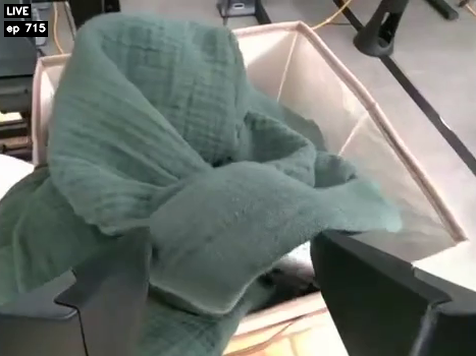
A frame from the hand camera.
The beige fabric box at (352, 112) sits 25.6cm from the gripper's fingertips.
